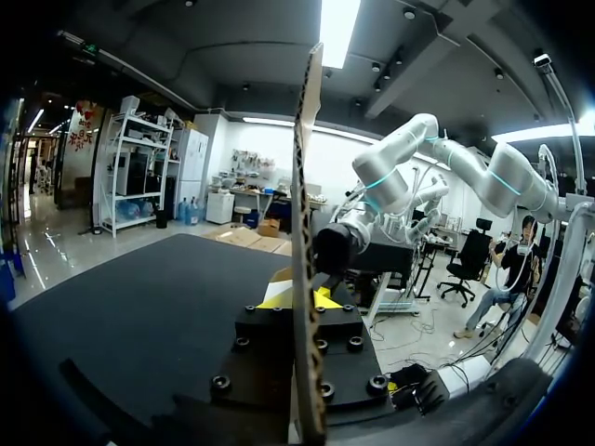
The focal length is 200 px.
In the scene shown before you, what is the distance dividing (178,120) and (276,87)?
8.185 ft

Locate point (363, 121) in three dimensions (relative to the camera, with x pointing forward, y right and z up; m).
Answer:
(4.214, 1.556, 2.367)

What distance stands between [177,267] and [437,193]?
5.031 ft

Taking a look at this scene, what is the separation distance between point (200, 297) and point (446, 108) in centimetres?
485.7

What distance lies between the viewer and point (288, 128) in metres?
4.841

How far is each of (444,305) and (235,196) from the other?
461.6cm

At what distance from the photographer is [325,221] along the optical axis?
1717mm

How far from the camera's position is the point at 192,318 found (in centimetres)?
29.5

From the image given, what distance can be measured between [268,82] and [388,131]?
315.7cm

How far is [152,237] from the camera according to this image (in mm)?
2353

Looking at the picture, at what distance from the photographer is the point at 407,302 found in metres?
1.527

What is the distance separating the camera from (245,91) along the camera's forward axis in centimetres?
419.6

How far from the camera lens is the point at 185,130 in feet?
10.675

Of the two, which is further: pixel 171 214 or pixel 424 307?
pixel 171 214

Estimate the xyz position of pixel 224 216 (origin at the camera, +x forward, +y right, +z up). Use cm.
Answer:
(378.9, -151.6, 4.0)

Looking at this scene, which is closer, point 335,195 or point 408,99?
point 408,99

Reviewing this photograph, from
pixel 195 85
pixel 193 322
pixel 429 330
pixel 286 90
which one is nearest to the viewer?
pixel 193 322

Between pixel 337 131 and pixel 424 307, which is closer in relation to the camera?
pixel 424 307

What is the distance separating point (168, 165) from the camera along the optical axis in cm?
326.3

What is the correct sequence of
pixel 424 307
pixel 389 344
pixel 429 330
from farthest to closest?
pixel 424 307
pixel 429 330
pixel 389 344

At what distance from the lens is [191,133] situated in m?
3.343

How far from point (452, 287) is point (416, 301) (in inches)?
38.89

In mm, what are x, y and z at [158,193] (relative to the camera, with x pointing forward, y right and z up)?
(2856, -2528, 436)
